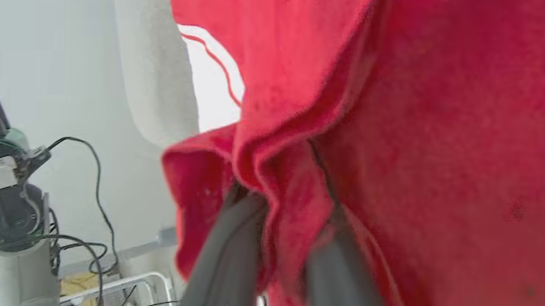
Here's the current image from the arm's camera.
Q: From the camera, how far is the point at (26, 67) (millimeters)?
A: 801 millimeters.
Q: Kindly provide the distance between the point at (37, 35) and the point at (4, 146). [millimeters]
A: 583 millimeters.
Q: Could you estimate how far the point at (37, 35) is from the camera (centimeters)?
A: 80.2 centimeters.
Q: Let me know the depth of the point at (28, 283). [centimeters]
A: 41.5 centimeters.
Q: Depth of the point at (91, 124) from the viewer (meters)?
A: 0.873 meters.
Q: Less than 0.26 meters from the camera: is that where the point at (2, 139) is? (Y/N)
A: N.
